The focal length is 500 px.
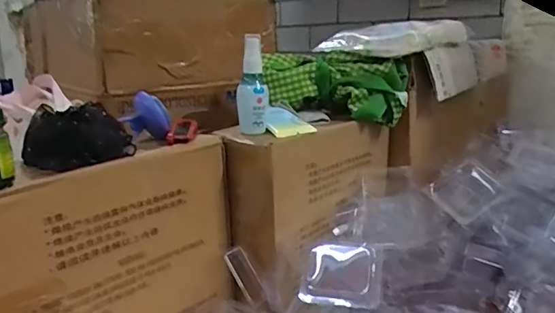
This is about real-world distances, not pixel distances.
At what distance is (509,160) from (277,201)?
0.330m

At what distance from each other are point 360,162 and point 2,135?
0.455 m

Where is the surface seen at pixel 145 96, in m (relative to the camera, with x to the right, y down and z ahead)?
(-0.160, -0.073, 0.600)

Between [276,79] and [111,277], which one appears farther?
[276,79]

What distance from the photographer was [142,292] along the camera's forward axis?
21.51 inches

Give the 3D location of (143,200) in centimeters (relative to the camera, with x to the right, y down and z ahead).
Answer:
(-14.3, 4.7, 53.1)

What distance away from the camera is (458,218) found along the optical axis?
64.2 cm

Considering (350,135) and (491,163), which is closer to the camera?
(350,135)

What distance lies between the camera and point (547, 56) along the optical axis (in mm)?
923

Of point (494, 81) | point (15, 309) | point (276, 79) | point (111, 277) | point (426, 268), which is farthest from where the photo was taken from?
point (494, 81)

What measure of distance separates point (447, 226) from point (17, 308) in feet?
1.658

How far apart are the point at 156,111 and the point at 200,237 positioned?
159mm

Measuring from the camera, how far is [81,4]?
764 millimetres

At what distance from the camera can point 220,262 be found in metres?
0.612

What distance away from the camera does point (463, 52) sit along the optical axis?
812mm

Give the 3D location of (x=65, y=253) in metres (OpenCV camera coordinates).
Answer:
(-0.200, 0.091, 0.468)

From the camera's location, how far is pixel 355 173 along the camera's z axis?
711 millimetres

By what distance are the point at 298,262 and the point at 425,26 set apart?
1.260 feet

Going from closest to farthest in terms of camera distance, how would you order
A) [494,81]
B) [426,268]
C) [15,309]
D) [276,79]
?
1. [15,309]
2. [426,268]
3. [276,79]
4. [494,81]

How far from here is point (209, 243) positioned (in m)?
0.600

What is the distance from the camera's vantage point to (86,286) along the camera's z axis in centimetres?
48.7

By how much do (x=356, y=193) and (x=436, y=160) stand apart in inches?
6.73
